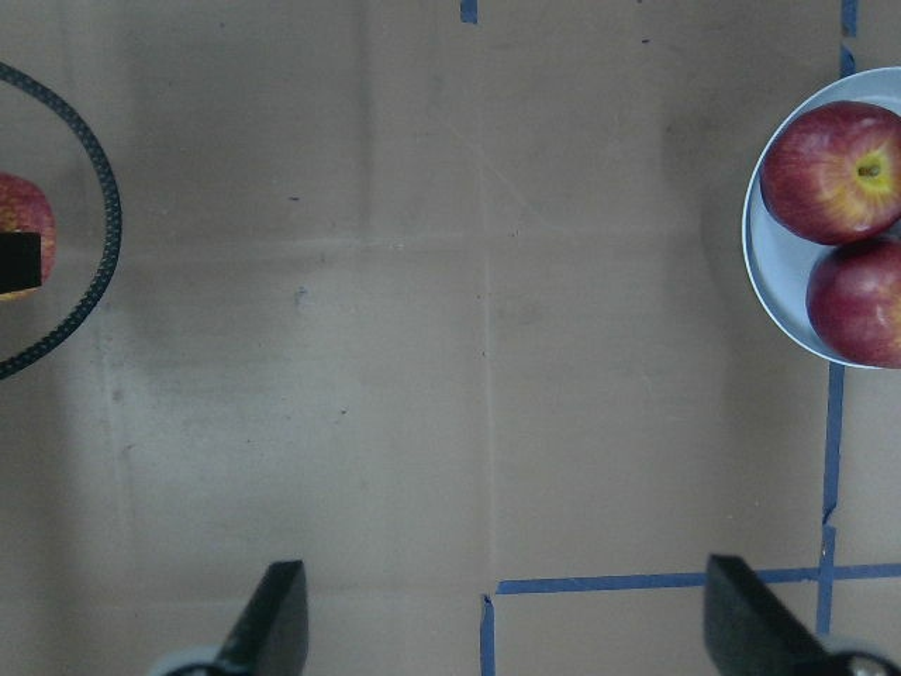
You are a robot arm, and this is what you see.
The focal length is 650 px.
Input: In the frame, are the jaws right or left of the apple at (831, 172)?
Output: Left.
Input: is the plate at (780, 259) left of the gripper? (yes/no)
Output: No.
